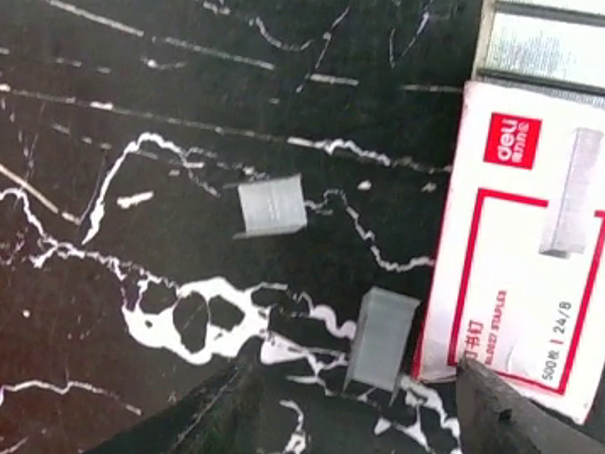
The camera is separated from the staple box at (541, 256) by 13.2 cm.
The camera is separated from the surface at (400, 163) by 15.0 cm.
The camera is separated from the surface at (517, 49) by 13.4 cm.
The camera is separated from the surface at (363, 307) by 16.0 cm.
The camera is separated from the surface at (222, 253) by 17.2 cm.
